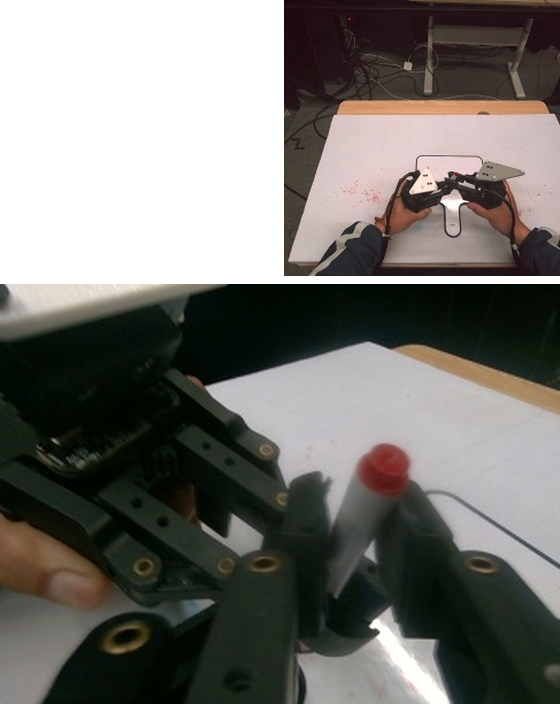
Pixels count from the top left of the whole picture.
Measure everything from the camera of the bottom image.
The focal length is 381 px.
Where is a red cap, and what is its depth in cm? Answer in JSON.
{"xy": [385, 470], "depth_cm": 7.7}
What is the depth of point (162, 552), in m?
0.11
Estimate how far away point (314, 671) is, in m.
0.18
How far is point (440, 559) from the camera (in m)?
0.07
